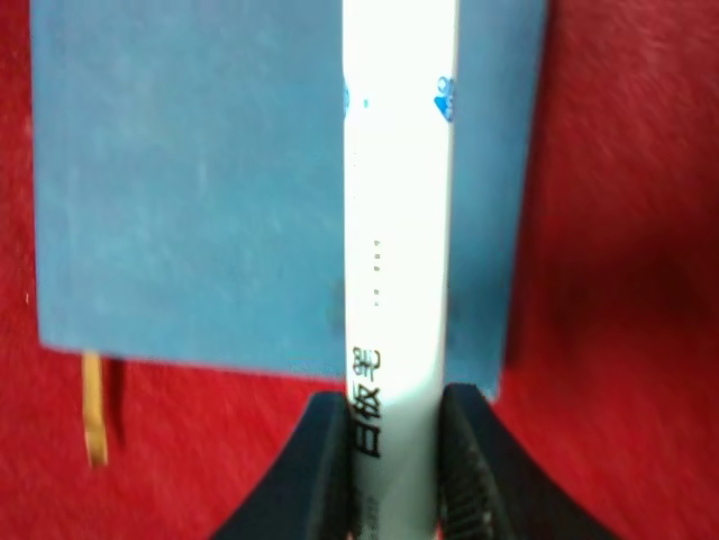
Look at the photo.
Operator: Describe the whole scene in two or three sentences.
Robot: A white marker with black Chinese lettering is held upright in the frame between two dark gripper fingers. Behind it, a blue book-like object lies on a red, textured surface, with a short yellow-orange strip sticking out from its lower left edge. The background is slightly blurry.
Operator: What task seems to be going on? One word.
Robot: Grasping
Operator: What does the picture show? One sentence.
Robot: A dark gripper holds a white whiteboard marker above a blue notebook on a red surface.
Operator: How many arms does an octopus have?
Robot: An octopus has eight arms.
Operator: Figure out the depth difference between the surface at <585, 45> and the closer pen seen at <399, 225>
(Unit: inches)
Robot: 3.7 in
Operator: Tell me how far into the scene the notebook cover seen at <192, 191> sits, measured from the camera. (Unit: inches)
Robot: 7.5 in
Operator: the depth at the surface at <424, 235>? (Unit: inches)
Robot: 3.9 in
